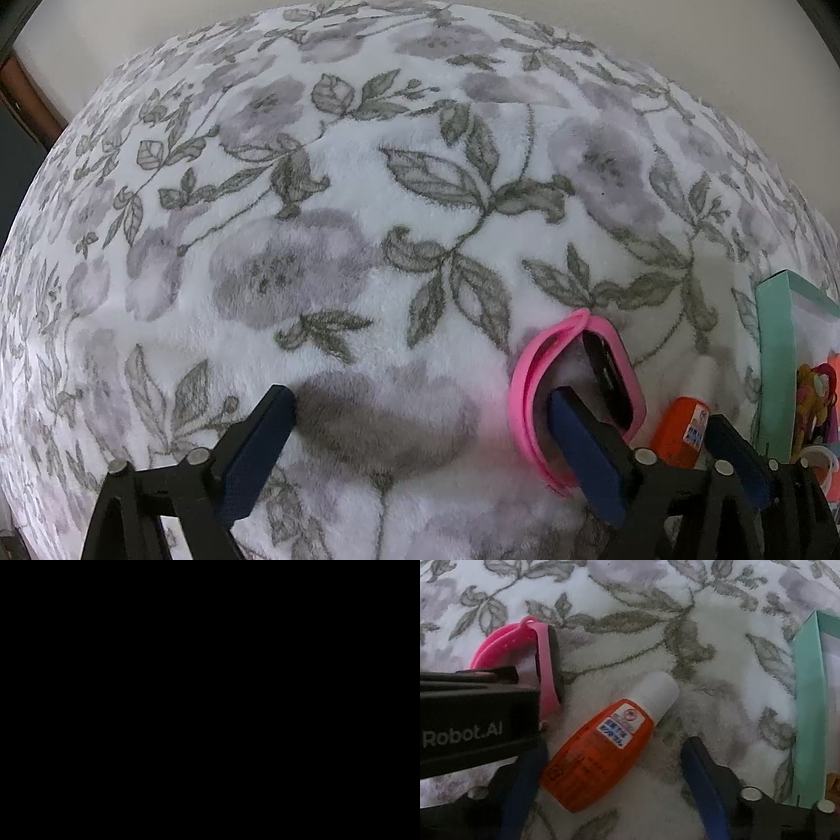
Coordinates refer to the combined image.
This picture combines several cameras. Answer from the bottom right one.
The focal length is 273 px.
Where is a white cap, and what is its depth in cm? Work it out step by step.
Position in the image: (657, 694)
Opposite edges: (640, 680), (670, 707)
Apparent size = √((670 - 640)² + (707 - 680)²) = 40 px
Real size ≈ 1.8 cm
Distance from the camera = focal length × real size / apparent size = 273 × 1.8 / 40 = 12.3 cm
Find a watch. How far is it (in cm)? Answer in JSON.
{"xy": [545, 666], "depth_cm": 12.3}
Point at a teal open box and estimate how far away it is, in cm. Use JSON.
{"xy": [808, 702], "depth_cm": 11.3}
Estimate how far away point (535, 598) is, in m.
0.168
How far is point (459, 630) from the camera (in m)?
0.158
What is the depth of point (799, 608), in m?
0.161
